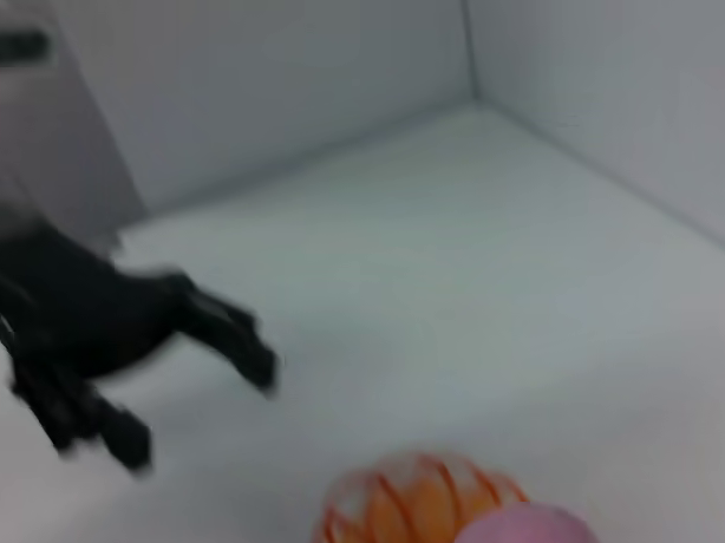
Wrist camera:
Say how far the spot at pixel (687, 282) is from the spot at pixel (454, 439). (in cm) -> 23.0
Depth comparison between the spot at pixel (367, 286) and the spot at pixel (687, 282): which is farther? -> spot at pixel (367, 286)
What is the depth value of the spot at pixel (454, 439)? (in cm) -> 47.8
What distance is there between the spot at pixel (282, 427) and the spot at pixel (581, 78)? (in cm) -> 42.1
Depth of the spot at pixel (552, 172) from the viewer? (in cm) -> 73.8
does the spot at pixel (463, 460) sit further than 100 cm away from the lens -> No.
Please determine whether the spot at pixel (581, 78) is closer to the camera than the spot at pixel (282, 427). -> No.
